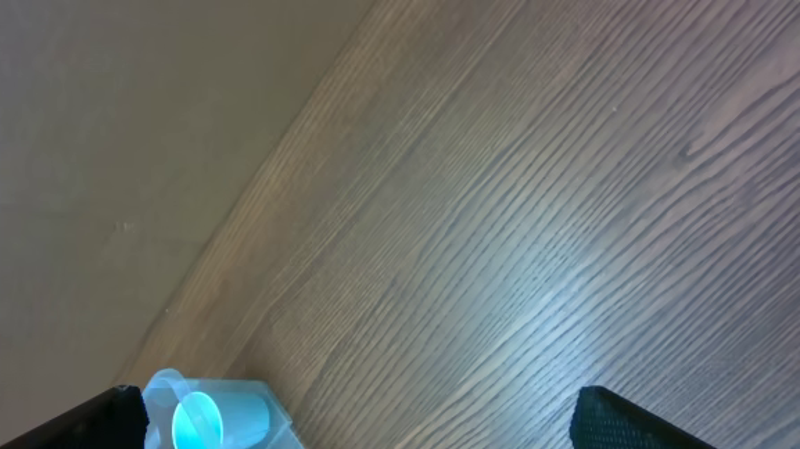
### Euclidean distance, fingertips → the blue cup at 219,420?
39.2 centimeters away.

